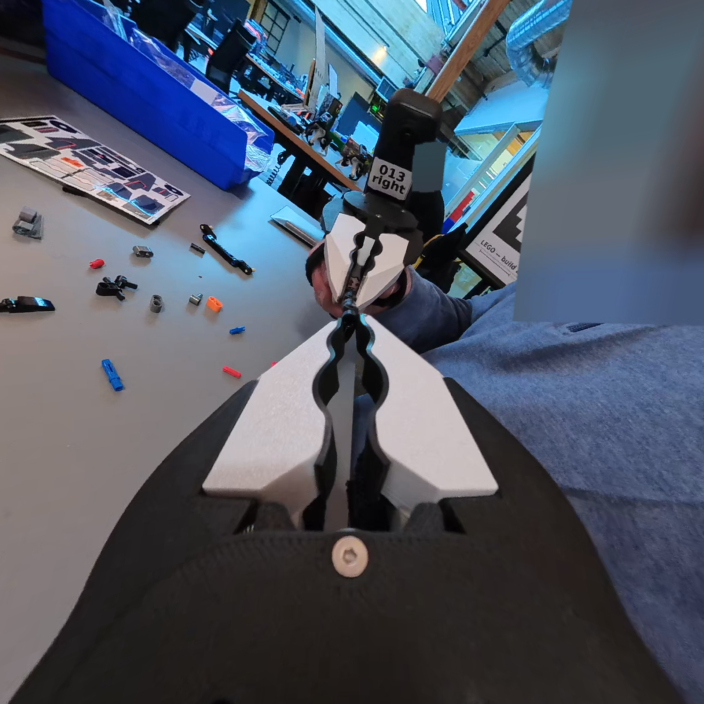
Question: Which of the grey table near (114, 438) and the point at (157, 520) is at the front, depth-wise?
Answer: the point at (157, 520)

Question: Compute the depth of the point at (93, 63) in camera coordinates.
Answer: 41.5 centimetres

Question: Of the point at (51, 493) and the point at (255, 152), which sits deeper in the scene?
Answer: the point at (255, 152)

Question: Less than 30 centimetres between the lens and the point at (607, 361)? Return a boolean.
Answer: true

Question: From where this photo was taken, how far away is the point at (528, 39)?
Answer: 305.3 centimetres

